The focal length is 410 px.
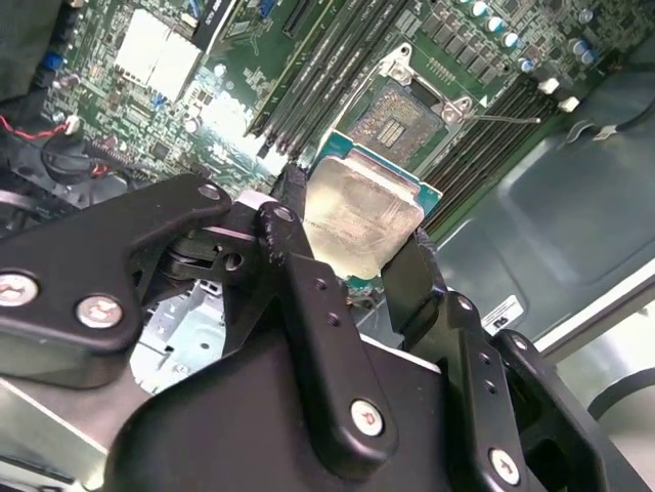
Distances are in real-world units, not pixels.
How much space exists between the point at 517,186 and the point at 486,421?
26.0cm

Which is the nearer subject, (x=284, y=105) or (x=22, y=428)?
(x=22, y=428)

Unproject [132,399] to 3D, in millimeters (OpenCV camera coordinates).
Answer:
(-29, 23, 61)

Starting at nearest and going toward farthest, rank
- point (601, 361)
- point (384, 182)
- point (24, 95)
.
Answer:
point (384, 182) → point (24, 95) → point (601, 361)

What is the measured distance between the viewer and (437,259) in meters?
0.33

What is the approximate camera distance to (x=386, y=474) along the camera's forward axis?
0.204 ft

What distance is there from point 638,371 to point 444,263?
17.4 centimetres

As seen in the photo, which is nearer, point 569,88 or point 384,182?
point 384,182

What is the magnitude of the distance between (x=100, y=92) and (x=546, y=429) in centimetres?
32.2

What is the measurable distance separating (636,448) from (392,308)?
298mm

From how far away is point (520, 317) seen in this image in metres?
0.23

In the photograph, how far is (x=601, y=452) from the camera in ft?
0.28

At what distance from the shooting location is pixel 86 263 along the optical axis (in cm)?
6.6

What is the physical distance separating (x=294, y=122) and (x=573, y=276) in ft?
0.65

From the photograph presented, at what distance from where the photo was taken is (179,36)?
10.18 inches

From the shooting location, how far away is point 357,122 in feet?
0.94

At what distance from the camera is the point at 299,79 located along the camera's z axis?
10.70 inches

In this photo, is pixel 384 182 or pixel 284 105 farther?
pixel 284 105

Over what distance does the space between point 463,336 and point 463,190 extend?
23.6 cm

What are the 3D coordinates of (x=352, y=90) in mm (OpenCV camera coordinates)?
(18, -105, 277)

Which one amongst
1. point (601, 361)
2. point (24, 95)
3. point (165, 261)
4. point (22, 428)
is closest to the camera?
point (22, 428)

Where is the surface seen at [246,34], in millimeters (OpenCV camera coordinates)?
(-52, -136, 263)

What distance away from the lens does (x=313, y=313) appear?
77 mm
